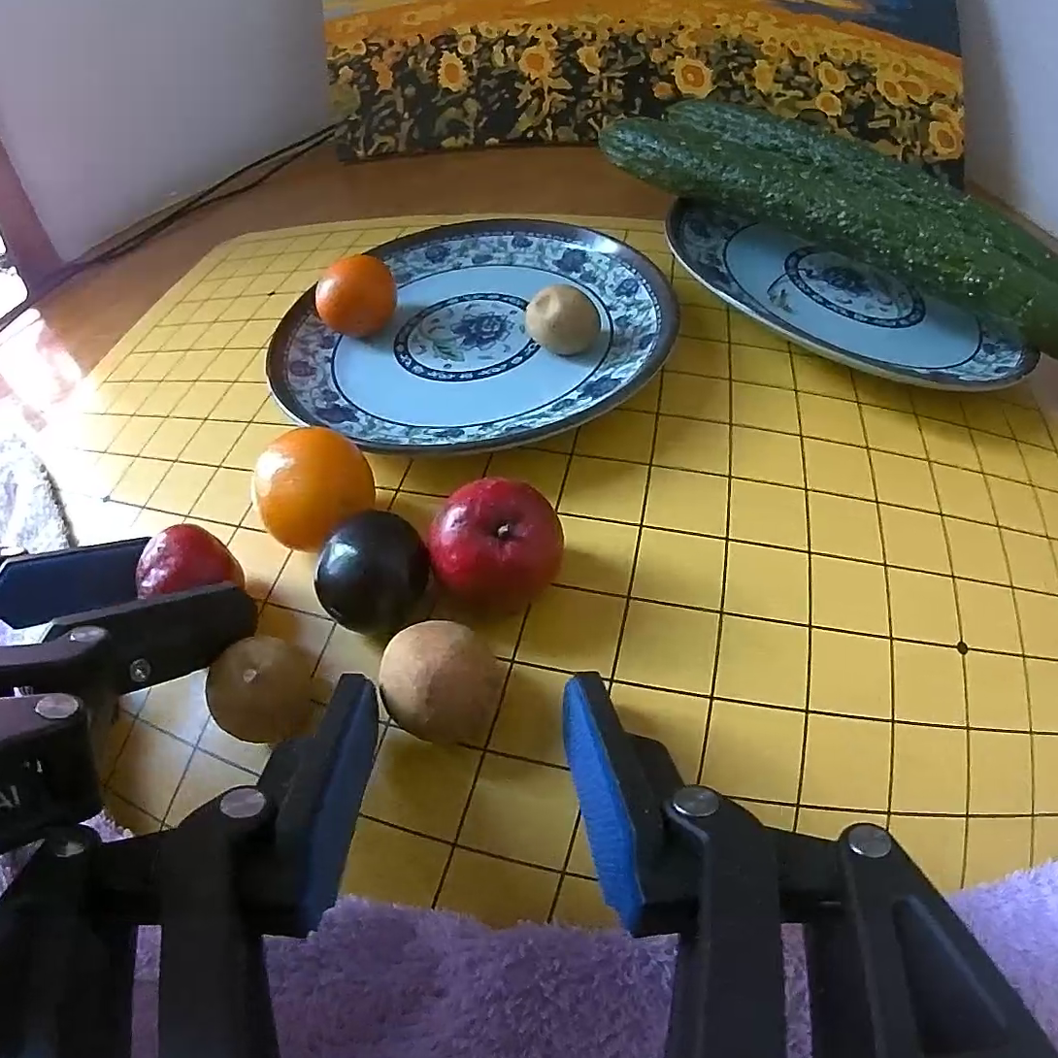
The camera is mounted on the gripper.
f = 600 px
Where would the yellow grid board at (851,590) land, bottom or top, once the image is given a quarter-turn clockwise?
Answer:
Bottom
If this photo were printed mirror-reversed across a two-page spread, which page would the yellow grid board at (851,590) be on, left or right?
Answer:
Left
